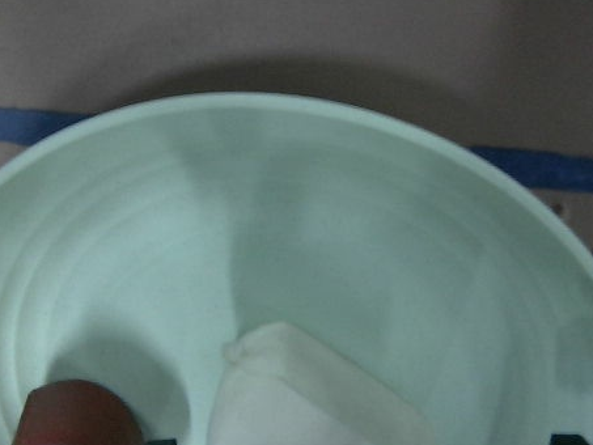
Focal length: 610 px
1. What's the depth to the spot at (486, 245)?
0.159 m
2. What distance separates the spot at (486, 245) from the spot at (207, 26)?
0.092 m
3. Depth reading at the spot at (262, 268)?
0.172 m
4. Given the spot at (505, 17) and the spot at (248, 262), return the one closer to the camera.
The spot at (505, 17)
5. Please report the distance between the lens and the spot at (173, 215).
0.168 m
6. How far does the spot at (532, 288) lie from the point of view of this shot?
0.160 m
